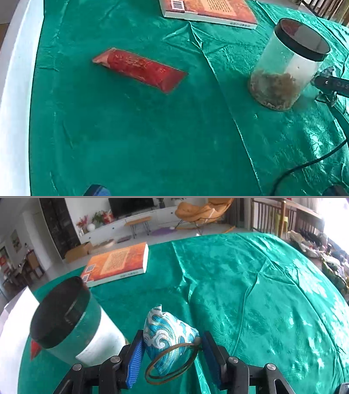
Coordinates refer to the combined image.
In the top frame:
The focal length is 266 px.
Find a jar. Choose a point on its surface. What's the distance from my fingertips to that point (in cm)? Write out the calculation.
Where the fingertips would meet: pixel (214, 182), depth ≈ 13.1 cm
Jar: pixel (286, 71), depth ≈ 34.7 cm
Ahead = object depth - fingertip depth = 34.7 - 13.1 = 21.6 cm
Right of the fingertips ≈ 9.8 cm
Down from the fingertips ≈ -9.1 cm
Total distance = √(ahead² + right² + down²) = √(21.6² + 9.8² + (-9.1)²) = 25.4 cm
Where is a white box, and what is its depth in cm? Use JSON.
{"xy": [8, 119], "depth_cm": 16.2}
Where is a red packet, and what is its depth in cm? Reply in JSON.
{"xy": [140, 69], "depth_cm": 31.5}
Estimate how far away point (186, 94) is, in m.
0.355
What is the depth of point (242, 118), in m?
0.358
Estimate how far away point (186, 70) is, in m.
0.389
